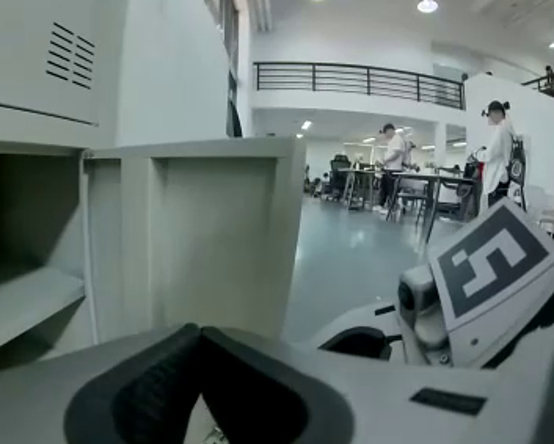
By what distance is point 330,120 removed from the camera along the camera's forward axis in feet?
19.595

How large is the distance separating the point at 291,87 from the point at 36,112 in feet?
21.616

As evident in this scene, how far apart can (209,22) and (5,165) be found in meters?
0.567

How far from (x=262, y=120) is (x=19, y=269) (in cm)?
640.0

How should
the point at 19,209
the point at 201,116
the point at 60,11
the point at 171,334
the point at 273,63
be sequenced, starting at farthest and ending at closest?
the point at 273,63
the point at 201,116
the point at 19,209
the point at 60,11
the point at 171,334

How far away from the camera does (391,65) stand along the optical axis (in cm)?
546.3

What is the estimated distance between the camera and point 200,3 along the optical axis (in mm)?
365

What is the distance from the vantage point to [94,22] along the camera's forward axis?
16.6 centimetres

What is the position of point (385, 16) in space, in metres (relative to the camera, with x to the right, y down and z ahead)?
(3.103, -4.922, 4.873)

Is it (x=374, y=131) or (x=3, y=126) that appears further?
(x=374, y=131)

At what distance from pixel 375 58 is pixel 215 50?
6.669m

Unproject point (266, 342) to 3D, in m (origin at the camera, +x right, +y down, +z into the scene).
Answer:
(-0.002, 0.049, 0.094)

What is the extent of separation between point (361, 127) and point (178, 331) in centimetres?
680.4

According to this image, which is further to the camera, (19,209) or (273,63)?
(273,63)

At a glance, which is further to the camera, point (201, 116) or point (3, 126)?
point (201, 116)

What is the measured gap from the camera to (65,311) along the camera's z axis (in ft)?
0.986

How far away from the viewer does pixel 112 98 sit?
0.756ft

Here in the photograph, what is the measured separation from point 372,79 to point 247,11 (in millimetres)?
3515

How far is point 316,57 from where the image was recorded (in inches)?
213.01

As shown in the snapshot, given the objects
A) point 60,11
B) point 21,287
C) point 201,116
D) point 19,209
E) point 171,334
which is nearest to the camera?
point 171,334

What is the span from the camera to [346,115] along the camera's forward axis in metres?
5.929

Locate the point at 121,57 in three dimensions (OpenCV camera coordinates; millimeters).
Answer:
(-196, -229, 230)

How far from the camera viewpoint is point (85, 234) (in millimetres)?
223
